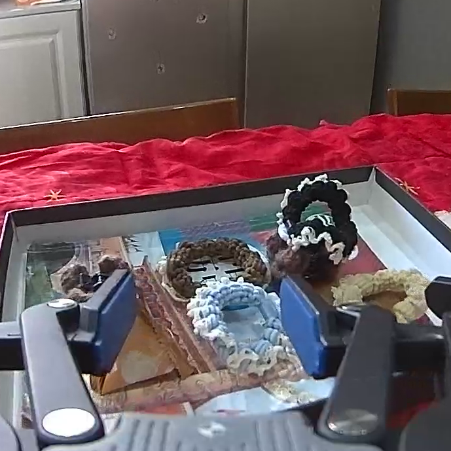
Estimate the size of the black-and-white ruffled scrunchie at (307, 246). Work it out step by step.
True span: about 7.0 cm
Edges: (298, 185), (322, 280)
Apparent span = sqrt((322 - 298)^2 + (280 - 185)^2) = 98 px
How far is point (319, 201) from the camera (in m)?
0.35
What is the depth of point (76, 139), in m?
0.62
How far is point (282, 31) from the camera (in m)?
1.40
